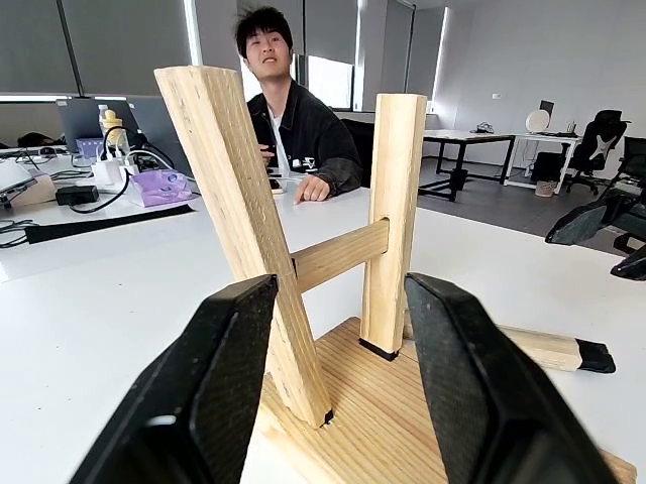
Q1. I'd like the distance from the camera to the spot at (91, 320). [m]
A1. It's about 0.326 m away.

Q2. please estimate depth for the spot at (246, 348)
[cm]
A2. The camera is 7.4 cm from the spot at (246, 348).

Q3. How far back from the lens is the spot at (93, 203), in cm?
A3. Approximately 68.2 cm.

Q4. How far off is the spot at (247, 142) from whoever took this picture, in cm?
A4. The depth is 13.1 cm.

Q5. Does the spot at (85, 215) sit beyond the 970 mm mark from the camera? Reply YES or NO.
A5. NO

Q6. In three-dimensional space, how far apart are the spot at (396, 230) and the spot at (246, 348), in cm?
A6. About 17.8 cm, straight-line.

